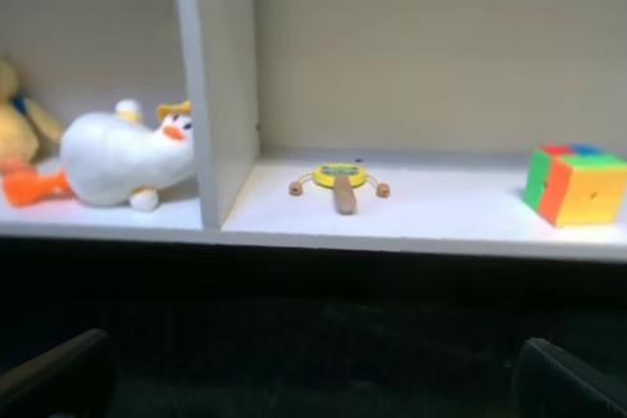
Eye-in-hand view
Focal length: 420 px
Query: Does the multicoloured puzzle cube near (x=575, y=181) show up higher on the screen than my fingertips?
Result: Yes.
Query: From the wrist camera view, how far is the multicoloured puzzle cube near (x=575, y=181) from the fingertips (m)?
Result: 0.293 meters from the fingertips.
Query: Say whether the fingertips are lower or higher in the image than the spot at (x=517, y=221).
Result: In the image, the fingertips appear lower than the spot at (x=517, y=221).
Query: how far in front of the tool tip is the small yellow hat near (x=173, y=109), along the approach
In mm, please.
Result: 264 millimeters ahead.
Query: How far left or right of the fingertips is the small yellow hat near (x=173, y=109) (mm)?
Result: Should be 121 millimeters left.
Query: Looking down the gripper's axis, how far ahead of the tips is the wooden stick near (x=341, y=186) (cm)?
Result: 26.5 centimeters in the pointing direction.
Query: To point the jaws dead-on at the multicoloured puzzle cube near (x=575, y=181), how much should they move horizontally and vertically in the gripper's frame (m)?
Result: Go 0.190 meters right and 0.054 meters down.
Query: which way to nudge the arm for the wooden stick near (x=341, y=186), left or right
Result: Going by the photo, right.
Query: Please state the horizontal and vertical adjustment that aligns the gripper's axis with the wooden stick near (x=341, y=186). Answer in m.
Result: Go 0.018 meters right and 0.083 meters down.
